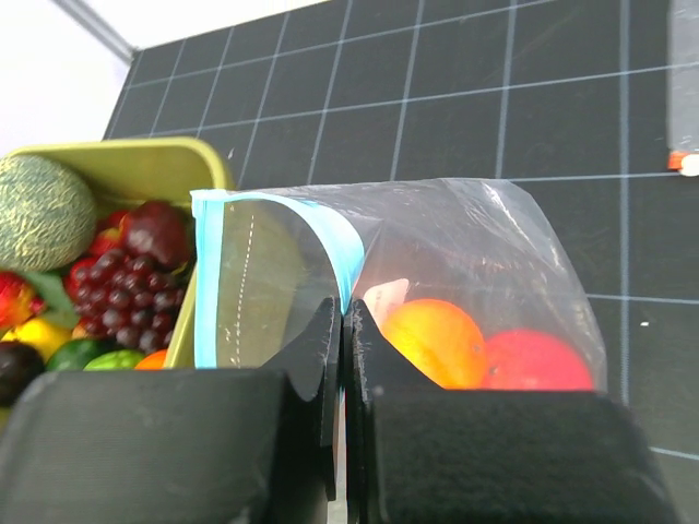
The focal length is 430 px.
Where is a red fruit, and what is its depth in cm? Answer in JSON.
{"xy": [154, 228], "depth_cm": 45.4}
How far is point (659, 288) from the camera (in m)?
0.326
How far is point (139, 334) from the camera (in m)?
0.434
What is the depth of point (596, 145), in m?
0.381
